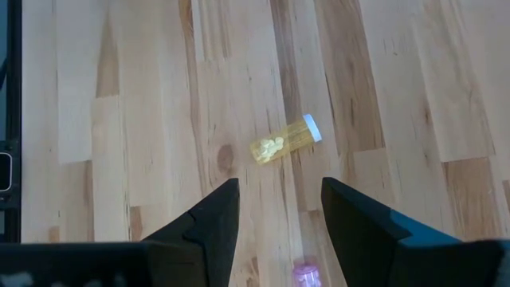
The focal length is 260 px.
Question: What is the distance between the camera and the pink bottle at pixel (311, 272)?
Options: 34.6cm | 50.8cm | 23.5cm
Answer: 23.5cm

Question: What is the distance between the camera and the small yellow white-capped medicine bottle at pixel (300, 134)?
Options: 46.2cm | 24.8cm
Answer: 24.8cm

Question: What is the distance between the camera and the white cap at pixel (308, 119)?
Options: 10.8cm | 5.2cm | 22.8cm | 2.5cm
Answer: 22.8cm

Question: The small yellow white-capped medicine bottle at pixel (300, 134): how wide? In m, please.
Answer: 0.023m

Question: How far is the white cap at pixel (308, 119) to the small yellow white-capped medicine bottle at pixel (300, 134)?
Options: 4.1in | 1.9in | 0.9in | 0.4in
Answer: 0.9in

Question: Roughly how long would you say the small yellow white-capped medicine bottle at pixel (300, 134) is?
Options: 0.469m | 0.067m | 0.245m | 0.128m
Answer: 0.067m

